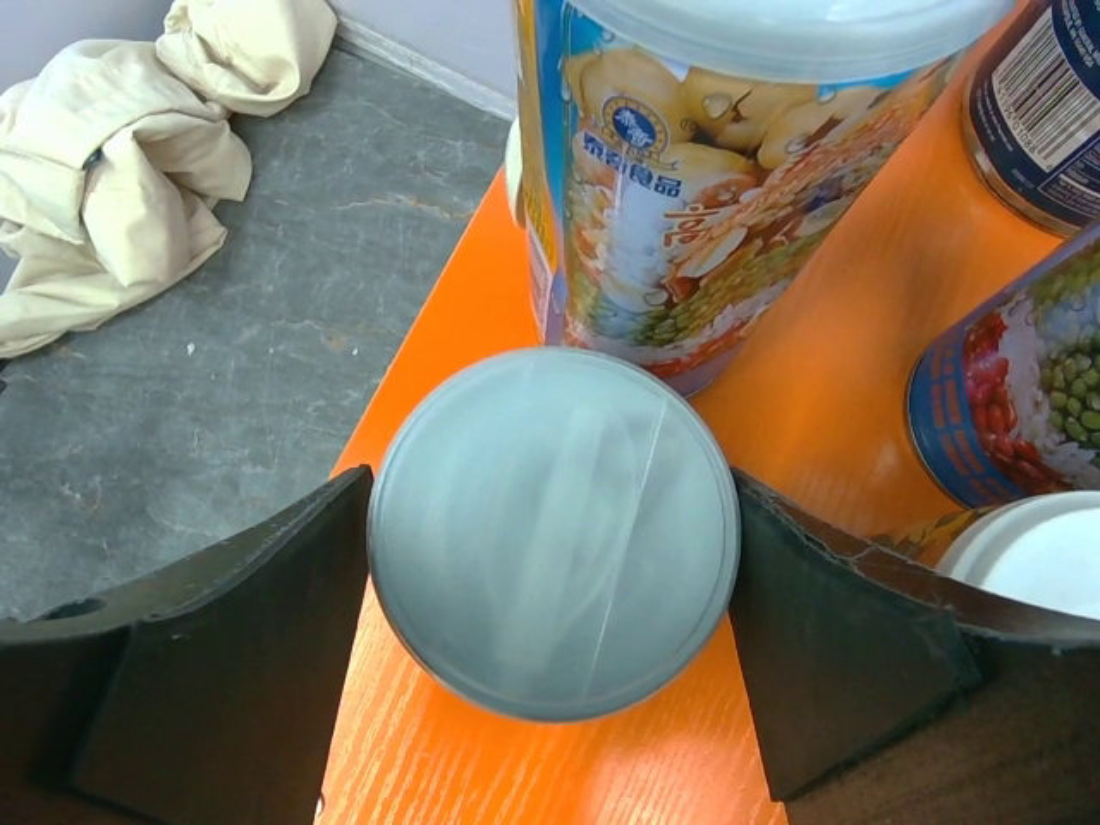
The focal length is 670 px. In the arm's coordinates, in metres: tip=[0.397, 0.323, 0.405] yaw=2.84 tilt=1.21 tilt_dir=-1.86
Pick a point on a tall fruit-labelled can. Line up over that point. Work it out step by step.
Tall fruit-labelled can: at (700, 146)
Spot straight below the gripper: (541, 490)
Offset right in the picture ≈ 0.021 m
Offset up in the picture ≈ 0.026 m
Picture right, in the arm's axes = (cos(yaw), sin(yaw)) = (cos(2.84), sin(2.84)) = (-0.955, 0.297)
Picture up, in the arm's axes = (-sin(yaw), cos(yaw)) = (-0.297, -0.955)
Move = offset right × picture right + offset up × picture up = 0.021 × (-0.955, 0.297) + 0.026 × (-0.297, -0.955) = (-0.028, -0.019) m
Goal = tip + move = (0.397, 0.323) + (-0.028, -0.019) = (0.369, 0.304) m
Length of the move = √((-0.028)² + (-0.019)²) = 0.034 m
Lined up already (within 0.02 m)? 0.034 ≥ 0.02, so no
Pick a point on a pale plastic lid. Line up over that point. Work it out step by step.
Pale plastic lid: at (556, 523)
Spot straight below the gripper: (541, 490)
Offset right in the picture ≈ 0.004 m
Offset up in the picture ≈ -0.011 m
Picture right, in the arm's axes = (cos(yaw), sin(yaw)) = (cos(2.84), sin(2.84)) = (-0.955, 0.297)
Picture up, in the arm's axes = (-sin(yaw), cos(yaw)) = (-0.297, -0.955)
Move = offset right × picture right + offset up × picture up = 0.004 × (-0.955, 0.297) + (-0.011) × (-0.297, -0.955) = (-0.001, 0.012) m
Goal = tip + move = (0.397, 0.323) + (-0.001, 0.012) = (0.396, 0.335) m
Length of the move = √((-0.001)² + 0.012²) = 0.012 m
Lined up already (within 0.02 m)? 0.012 < 0.02, so yes
